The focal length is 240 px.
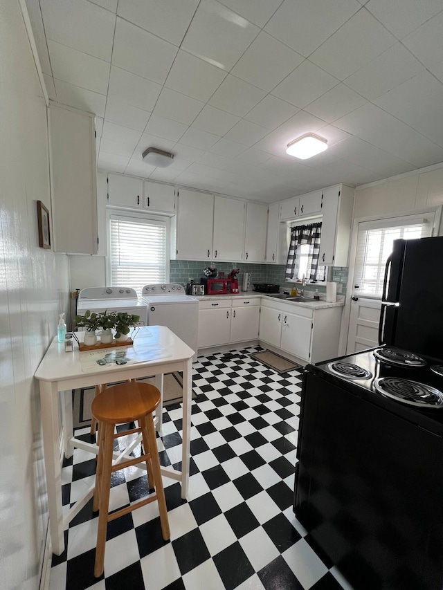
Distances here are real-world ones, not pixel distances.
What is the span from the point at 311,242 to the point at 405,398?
128 inches

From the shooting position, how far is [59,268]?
6.87 ft

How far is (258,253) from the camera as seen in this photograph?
4305 millimetres

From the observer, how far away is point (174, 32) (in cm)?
120

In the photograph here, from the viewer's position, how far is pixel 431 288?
1771 mm

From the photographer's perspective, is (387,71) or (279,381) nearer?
(387,71)

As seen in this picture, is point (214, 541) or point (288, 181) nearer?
point (214, 541)

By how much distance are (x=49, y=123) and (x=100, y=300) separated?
1897mm

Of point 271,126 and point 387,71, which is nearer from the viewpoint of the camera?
point 387,71

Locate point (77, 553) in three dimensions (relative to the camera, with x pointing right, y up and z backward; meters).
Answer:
(-0.67, -1.20, -1.13)

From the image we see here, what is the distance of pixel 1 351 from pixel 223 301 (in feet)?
10.1

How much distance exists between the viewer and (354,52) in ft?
4.14

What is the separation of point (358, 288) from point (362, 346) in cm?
76

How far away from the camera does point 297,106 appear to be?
67.1 inches

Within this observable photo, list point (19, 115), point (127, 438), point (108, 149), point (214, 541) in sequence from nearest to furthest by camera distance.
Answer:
point (19, 115), point (214, 541), point (127, 438), point (108, 149)

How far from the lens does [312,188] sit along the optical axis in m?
3.42

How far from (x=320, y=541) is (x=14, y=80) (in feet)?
7.64

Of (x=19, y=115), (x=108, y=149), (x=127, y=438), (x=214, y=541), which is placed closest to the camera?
(x=19, y=115)

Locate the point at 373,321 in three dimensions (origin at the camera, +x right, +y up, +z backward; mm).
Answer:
(1912, -340, -3051)

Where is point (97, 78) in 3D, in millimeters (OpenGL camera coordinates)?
(-773, 1348, -1508)

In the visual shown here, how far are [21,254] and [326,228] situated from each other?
11.0ft

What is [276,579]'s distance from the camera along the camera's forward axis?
1.07 metres

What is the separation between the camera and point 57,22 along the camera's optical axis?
1155mm
